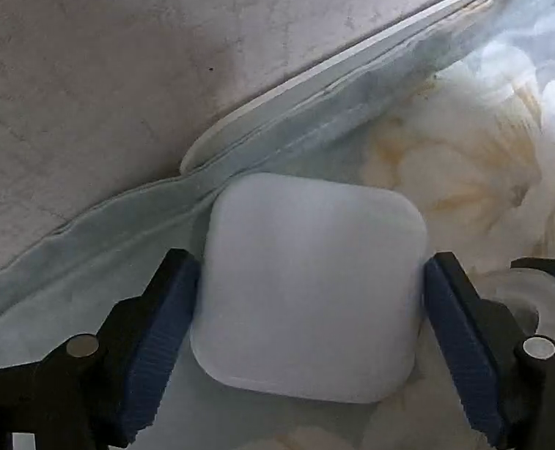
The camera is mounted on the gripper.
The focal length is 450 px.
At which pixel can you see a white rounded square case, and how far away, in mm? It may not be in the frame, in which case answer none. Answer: 311,304, 106 millimetres
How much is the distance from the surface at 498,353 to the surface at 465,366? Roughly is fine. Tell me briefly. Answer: Straight line: 10 millimetres.
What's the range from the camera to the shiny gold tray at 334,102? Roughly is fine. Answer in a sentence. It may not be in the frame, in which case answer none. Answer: none
